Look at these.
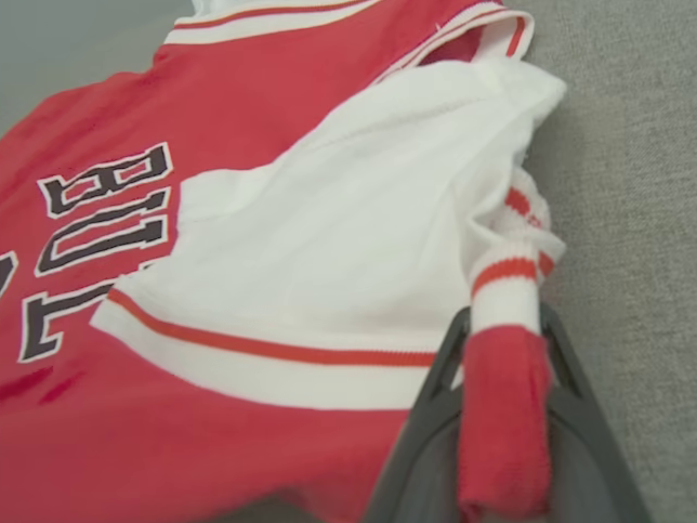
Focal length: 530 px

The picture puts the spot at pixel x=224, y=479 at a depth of 13cm.
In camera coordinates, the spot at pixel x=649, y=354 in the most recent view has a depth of 11cm.
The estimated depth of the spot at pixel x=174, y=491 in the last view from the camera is 14cm.
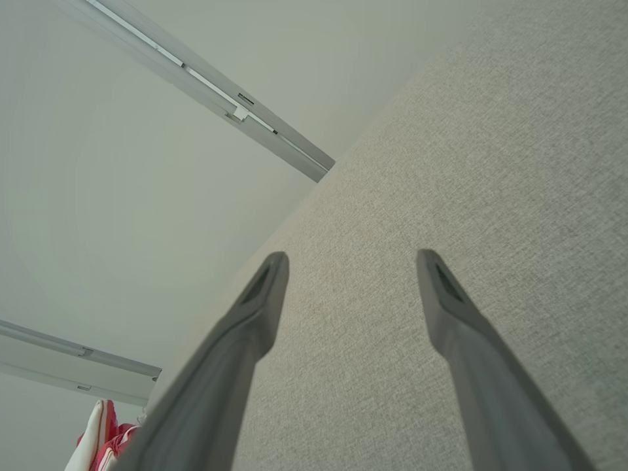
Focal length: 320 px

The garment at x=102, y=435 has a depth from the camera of 54cm.
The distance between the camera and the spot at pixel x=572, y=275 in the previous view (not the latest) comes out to 13cm.
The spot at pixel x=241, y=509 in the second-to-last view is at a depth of 14cm.
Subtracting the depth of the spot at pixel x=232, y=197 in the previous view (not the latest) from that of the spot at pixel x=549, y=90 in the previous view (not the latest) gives -5cm.
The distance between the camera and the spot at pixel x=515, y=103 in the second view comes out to 21cm.
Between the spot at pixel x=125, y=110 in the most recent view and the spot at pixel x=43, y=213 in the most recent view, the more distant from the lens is the spot at pixel x=43, y=213 in the most recent view.
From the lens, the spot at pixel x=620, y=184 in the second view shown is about 14cm away.
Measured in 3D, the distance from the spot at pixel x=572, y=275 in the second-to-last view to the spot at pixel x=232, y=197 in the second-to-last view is 12cm.
